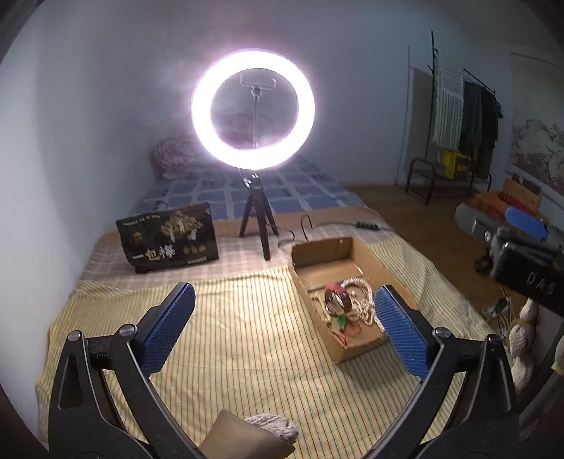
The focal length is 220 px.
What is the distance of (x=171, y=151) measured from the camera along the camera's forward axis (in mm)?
1035

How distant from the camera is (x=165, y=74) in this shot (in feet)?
3.496

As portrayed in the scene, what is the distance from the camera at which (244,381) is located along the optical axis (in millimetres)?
259

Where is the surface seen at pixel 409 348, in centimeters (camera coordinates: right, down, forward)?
(4.9, 4.9, 6.4)

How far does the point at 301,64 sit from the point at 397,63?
102.1 centimetres

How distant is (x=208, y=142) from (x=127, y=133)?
26.44 inches

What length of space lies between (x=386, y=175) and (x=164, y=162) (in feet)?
6.651

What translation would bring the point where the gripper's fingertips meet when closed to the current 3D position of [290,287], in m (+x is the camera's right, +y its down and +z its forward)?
(0.016, 0.098, 0.307)

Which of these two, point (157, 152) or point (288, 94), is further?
point (157, 152)

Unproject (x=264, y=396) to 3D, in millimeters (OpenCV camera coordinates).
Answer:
(-26, 248, 238)

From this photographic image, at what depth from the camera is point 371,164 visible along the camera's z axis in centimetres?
197.4

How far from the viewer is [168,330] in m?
0.076

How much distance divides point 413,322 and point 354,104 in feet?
6.569

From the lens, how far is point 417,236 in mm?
1239

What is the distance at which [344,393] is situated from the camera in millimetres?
238

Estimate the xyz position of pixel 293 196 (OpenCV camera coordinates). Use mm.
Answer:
(44, -112, 912)

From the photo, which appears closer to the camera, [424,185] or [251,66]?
[251,66]

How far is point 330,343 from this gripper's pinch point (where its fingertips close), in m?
0.227

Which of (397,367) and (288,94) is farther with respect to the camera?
(288,94)

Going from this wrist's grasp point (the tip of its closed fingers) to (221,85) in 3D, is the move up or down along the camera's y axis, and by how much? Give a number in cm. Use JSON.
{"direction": "up", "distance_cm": 30.4}

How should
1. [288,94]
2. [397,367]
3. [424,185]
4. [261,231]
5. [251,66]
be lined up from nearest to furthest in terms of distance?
[397,367], [251,66], [288,94], [261,231], [424,185]

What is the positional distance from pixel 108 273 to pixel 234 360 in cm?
41.5

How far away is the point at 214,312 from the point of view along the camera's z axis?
1.229 ft

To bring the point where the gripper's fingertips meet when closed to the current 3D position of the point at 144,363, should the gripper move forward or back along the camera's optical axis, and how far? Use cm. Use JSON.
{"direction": "back", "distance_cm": 7.7}

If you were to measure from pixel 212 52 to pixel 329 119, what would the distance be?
44.12 inches

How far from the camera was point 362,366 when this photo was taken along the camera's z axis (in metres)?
0.274

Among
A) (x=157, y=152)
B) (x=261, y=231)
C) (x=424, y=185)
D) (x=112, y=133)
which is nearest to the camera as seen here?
(x=261, y=231)
